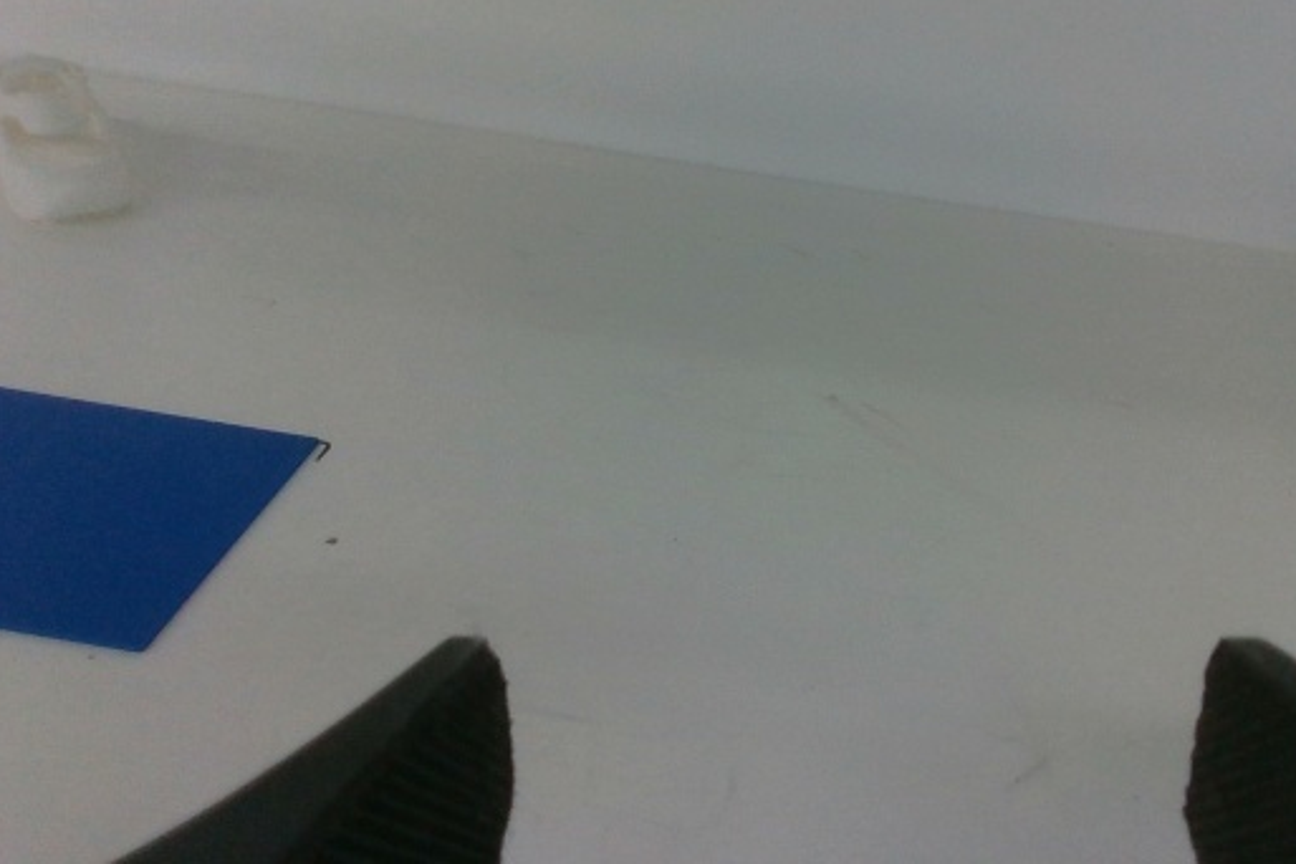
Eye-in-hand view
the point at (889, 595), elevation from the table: 0 cm
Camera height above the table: 23 cm
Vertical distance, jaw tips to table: 14 cm
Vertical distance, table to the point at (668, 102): 3 cm
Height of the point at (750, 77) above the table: 5 cm
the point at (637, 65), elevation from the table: 5 cm
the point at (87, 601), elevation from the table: 0 cm
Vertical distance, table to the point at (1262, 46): 10 cm
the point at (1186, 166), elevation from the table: 4 cm
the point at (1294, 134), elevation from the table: 6 cm
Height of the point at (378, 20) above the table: 5 cm
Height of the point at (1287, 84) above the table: 9 cm
